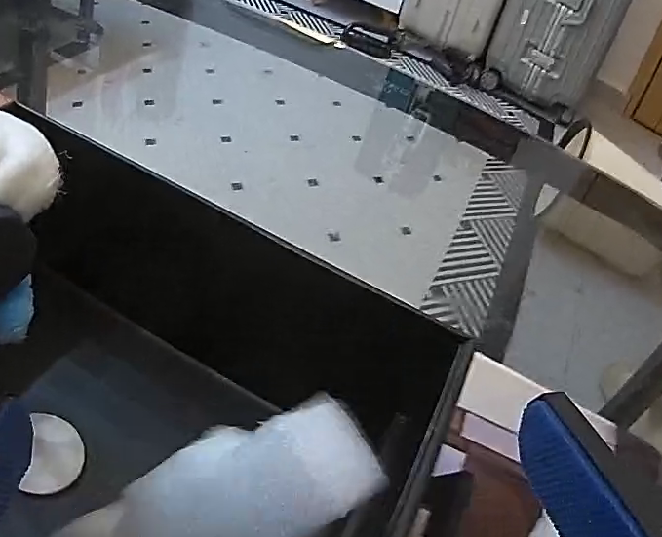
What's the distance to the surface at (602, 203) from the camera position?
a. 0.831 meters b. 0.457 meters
b
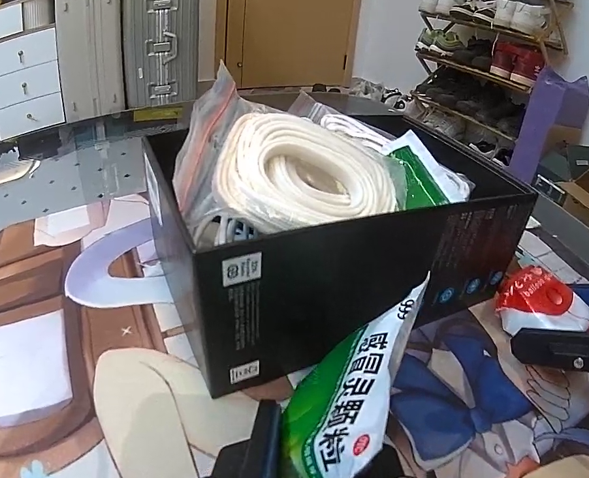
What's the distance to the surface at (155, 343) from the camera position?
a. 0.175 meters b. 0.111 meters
a
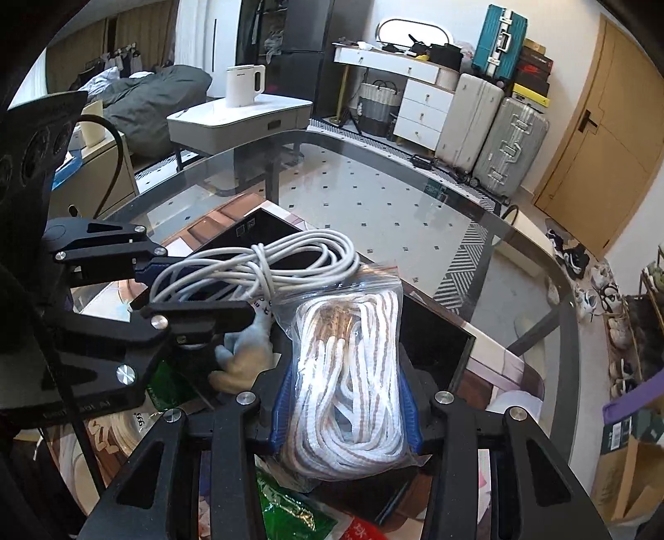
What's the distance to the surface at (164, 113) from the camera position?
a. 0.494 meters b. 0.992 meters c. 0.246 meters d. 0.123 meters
b
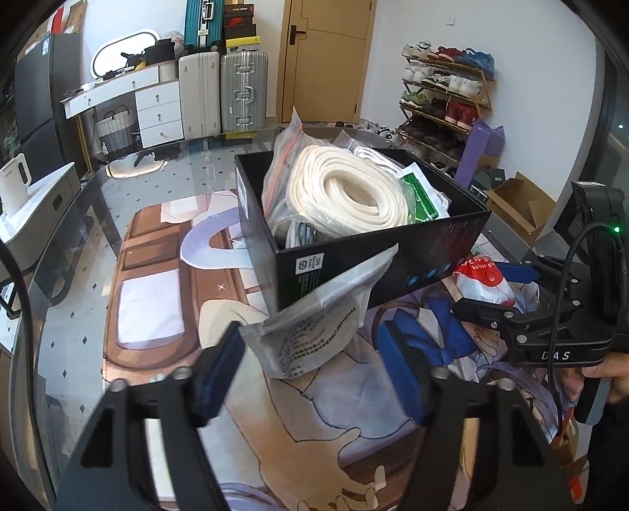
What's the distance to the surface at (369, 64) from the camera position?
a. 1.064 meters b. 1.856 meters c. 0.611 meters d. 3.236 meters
b
